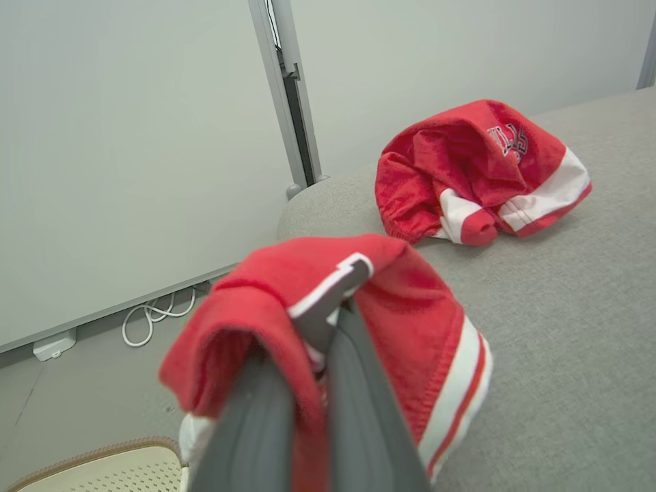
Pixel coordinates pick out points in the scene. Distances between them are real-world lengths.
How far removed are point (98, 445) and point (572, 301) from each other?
2.565 feet

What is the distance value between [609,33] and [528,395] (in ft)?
3.780

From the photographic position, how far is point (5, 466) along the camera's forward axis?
0.585 m

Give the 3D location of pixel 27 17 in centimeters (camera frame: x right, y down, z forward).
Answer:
(-49.5, -37.8, 49.9)

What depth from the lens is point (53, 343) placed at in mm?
805

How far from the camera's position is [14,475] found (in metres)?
0.566

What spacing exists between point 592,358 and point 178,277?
32.62 inches

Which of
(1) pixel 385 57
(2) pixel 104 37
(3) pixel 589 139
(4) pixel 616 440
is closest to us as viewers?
(4) pixel 616 440

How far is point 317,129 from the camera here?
2.510ft

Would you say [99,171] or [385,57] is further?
[385,57]

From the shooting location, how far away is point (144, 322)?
2.820 feet

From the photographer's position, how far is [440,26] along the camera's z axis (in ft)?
2.408

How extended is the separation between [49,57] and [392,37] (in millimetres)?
657

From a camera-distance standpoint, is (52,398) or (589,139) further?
(52,398)

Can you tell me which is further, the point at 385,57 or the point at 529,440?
the point at 385,57

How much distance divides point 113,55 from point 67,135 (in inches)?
6.92

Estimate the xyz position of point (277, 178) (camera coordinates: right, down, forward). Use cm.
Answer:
(-12.1, -16.1, 79.3)

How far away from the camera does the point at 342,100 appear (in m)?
0.749

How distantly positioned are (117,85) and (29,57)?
14.1 cm

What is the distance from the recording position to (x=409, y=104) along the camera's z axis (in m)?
0.810

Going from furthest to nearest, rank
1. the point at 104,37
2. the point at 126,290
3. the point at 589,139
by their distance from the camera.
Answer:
1. the point at 126,290
2. the point at 104,37
3. the point at 589,139

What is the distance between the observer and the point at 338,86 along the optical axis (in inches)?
28.79

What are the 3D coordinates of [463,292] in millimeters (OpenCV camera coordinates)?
(110, 38, 276)
